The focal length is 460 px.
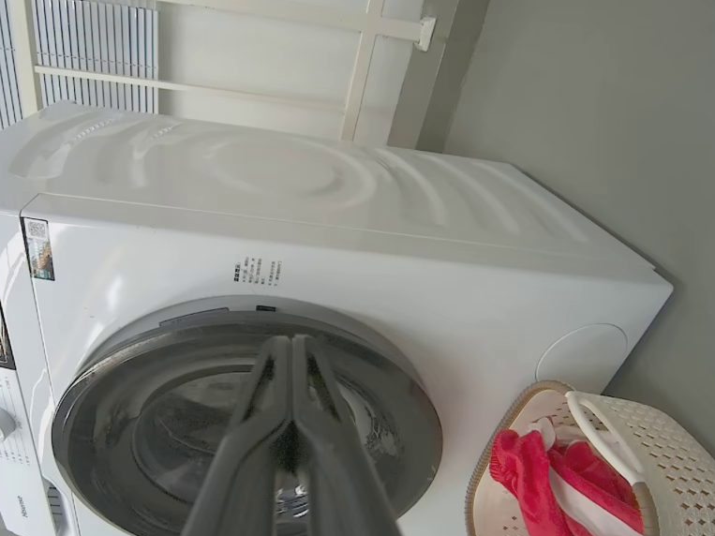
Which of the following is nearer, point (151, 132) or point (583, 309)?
point (583, 309)

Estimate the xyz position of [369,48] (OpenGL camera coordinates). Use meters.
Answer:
(0.022, 0.553, -1.241)

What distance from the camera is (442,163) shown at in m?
0.888

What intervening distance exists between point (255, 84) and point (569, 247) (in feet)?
3.271

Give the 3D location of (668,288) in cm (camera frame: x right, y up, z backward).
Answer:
(33.6, -2.4, -56.1)

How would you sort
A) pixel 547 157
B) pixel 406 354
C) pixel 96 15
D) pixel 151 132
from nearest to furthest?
pixel 406 354, pixel 151 132, pixel 547 157, pixel 96 15

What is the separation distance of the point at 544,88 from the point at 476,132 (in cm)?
22.9

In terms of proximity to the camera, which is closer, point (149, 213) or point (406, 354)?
point (149, 213)

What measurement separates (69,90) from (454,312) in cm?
123.2

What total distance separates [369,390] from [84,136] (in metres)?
0.512

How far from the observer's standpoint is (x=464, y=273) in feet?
1.628

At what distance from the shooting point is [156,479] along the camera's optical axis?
58.8cm

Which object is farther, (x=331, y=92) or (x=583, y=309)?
(x=331, y=92)

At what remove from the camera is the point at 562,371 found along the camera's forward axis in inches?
22.99

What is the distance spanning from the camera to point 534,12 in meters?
0.964

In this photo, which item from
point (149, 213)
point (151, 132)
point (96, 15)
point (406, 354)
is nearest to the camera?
point (149, 213)

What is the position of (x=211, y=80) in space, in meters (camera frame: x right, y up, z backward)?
(-0.403, 0.515, -1.260)

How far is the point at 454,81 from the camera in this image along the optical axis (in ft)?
3.936

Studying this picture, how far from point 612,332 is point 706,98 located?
0.917 ft

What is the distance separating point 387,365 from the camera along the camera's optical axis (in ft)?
1.604

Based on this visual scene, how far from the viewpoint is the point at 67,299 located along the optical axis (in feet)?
1.404

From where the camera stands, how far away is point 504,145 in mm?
996

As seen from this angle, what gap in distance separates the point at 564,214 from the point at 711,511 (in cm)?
41.9
